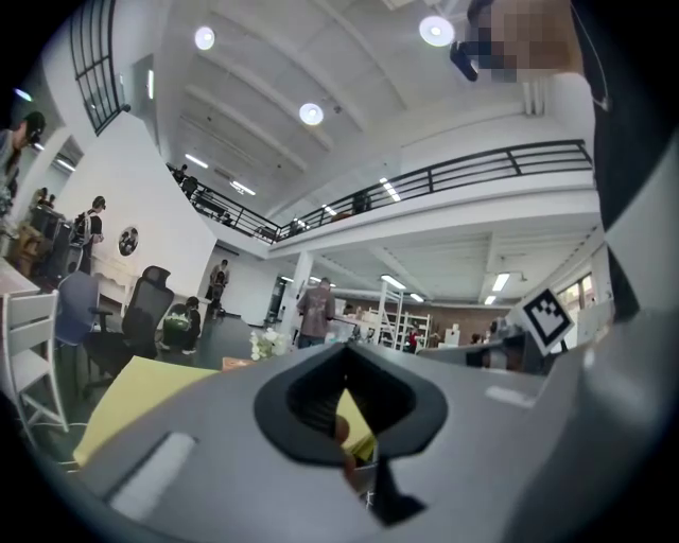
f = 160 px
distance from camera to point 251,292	5.39 m
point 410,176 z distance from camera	2.52 m
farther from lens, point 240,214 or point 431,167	point 240,214
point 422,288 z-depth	5.26 m
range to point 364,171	4.75 m
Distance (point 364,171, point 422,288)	4.49 m
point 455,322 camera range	5.37 m
